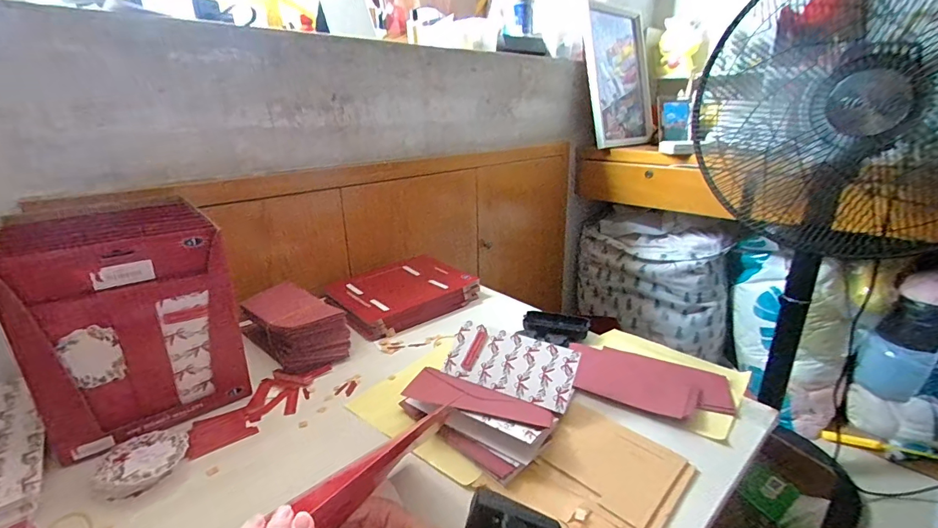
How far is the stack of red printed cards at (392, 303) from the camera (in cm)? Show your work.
Edges: (348, 321), (477, 277)
Actual size: about 28.2 cm
Apparent size = sqrt((477 - 348)^2 + (321 - 277)^2) = 136 px
Focal length: about 430 px
Depth = focal length * actual size / apparent size = 430 * 28.2 / 136 = 89.2 cm
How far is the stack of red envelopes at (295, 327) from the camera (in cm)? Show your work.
Edges: (243, 328), (349, 328)
Actual size: about 17.9 cm
Apparent size = 349 - 243 = 106 px
Depth = focal length * actual size / apparent size = 430 * 17.9 / 106 = 72.6 cm
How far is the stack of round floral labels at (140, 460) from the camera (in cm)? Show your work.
Edges: (92, 486), (188, 437)
Actual size: about 11.8 cm
Apparent size = sqrt((188 - 92)^2 + (486 - 437)^2) = 108 px
Depth = focal length * actual size / apparent size = 430 * 11.8 / 108 = 47.0 cm
